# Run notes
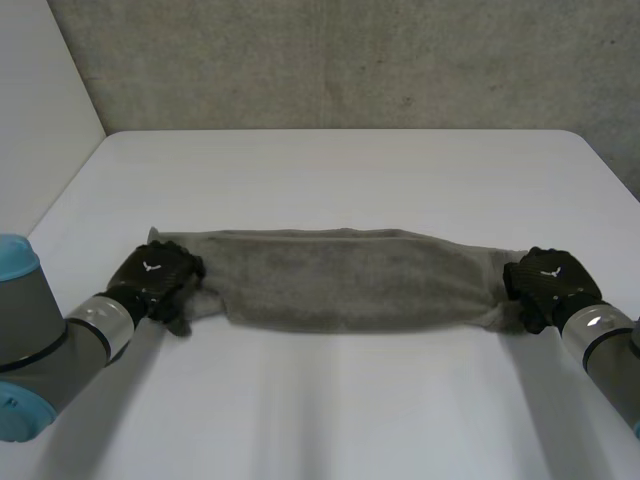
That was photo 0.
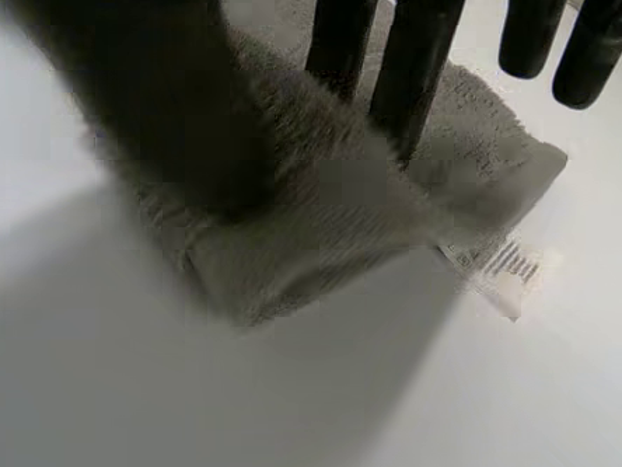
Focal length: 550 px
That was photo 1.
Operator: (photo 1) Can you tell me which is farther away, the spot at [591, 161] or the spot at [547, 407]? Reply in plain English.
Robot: My answer is the spot at [591, 161].
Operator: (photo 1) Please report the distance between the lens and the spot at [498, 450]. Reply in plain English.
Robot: About 17.9 centimetres from the camera.
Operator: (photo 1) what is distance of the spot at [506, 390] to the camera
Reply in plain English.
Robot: Its depth is about 19.5 centimetres.
